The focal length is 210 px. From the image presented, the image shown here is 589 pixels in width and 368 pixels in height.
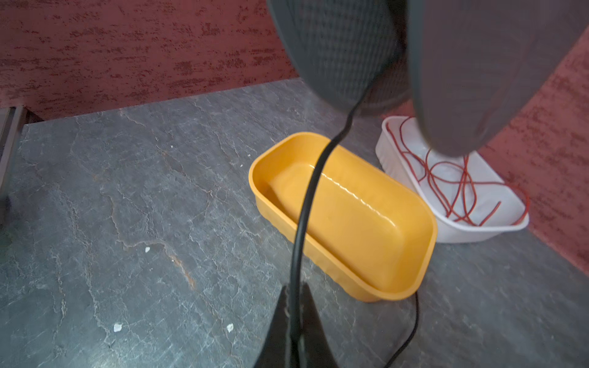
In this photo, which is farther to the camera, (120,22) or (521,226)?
(120,22)

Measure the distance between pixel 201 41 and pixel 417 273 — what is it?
0.604 m

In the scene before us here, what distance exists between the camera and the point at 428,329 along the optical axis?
25.2 cm

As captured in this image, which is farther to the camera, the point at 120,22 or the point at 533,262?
the point at 120,22

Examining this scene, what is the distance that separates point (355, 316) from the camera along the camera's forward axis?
251mm

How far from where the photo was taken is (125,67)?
0.454 m

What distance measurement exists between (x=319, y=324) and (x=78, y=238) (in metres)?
0.351

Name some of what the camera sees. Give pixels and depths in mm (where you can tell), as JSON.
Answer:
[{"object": "loose stretch", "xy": [409, 340], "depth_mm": 242}, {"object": "yellow tray", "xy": [255, 181], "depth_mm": 296}, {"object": "black cable", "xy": [306, 204]}]

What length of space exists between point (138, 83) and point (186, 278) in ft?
1.512

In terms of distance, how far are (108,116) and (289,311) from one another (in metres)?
0.535

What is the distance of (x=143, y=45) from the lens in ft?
1.465

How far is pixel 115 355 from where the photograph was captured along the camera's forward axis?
205 millimetres

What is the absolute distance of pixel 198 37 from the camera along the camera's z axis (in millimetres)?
490

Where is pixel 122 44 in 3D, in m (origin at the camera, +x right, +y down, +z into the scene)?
(-0.349, -0.261, 0.429)

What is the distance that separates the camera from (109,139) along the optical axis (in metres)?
0.383

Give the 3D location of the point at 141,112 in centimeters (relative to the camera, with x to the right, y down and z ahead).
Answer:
(-31.9, -13.3, 44.1)

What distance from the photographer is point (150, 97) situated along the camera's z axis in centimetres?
52.0
